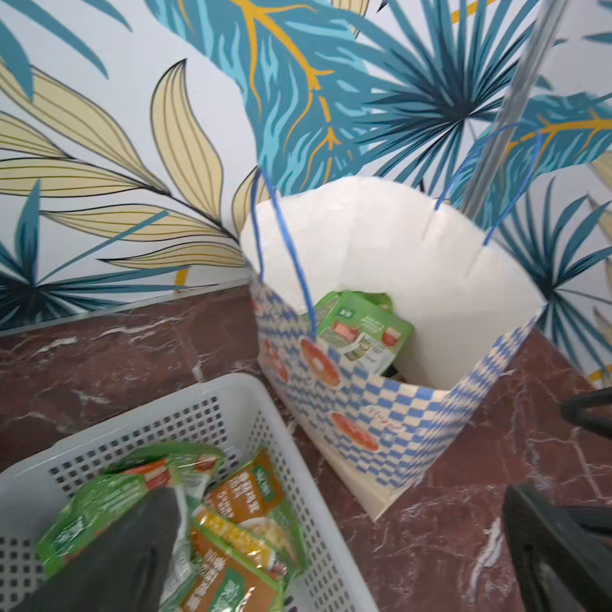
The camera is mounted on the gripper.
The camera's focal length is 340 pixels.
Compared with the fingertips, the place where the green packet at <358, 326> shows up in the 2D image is higher.
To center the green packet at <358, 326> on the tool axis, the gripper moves 3 cm right and 18 cm down.
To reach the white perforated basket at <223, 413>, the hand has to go left.
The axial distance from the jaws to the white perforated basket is 26 cm.
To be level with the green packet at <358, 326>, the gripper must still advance 40 cm.
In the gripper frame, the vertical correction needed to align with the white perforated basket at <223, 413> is 22 cm down.
